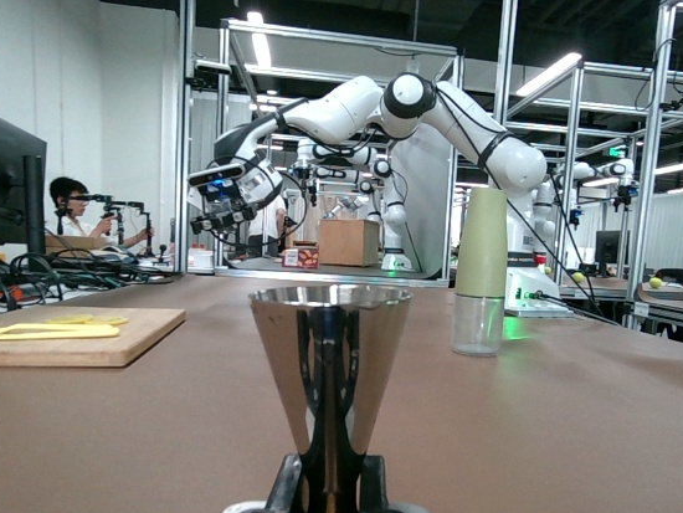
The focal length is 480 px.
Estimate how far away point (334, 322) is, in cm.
11.5
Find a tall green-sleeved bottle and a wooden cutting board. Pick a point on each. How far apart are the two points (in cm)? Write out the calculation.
Tall green-sleeved bottle: at (478, 309), depth ≈ 66.6 cm
Wooden cutting board: at (148, 327), depth ≈ 65.0 cm
Difference across the image ≈ 45.1 cm
Depth difference = 66.6 - 65.0 = 1.6 cm
Distance = √(difference across the image² + depth difference²) = √(45.1² + 1.6²) = 45.1 cm
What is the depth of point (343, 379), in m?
0.120
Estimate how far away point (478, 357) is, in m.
0.661
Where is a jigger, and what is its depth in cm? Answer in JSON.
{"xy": [329, 334], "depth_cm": 11.6}
